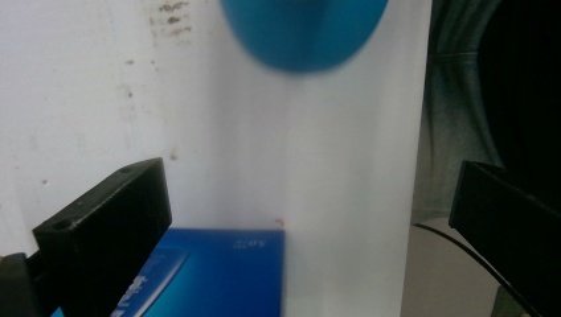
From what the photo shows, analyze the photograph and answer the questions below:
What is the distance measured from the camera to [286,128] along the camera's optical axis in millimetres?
296

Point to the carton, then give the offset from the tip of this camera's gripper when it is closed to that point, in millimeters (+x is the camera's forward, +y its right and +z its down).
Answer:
(218,271), offset (143, -65, 93)

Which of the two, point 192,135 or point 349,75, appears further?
point 192,135

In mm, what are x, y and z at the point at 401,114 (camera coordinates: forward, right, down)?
(288, 121, -45)

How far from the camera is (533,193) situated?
0.069 m

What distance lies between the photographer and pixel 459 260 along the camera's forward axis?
3.330 ft

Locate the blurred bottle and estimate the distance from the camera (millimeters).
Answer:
(304,32), 270 millimeters

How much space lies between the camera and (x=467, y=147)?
0.386 meters

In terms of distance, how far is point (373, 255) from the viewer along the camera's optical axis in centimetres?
33.3

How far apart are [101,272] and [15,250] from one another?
411mm

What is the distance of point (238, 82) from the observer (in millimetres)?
285

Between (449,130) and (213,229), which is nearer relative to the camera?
(213,229)

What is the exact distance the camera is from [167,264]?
10.43 inches

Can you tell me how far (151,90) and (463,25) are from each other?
38.4cm

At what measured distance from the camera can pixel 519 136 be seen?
13.68 inches

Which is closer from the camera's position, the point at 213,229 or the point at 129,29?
the point at 129,29

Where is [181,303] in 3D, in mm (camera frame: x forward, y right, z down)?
(220, -76, 111)

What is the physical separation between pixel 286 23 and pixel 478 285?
3.990 feet

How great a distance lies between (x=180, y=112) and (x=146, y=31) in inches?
3.27
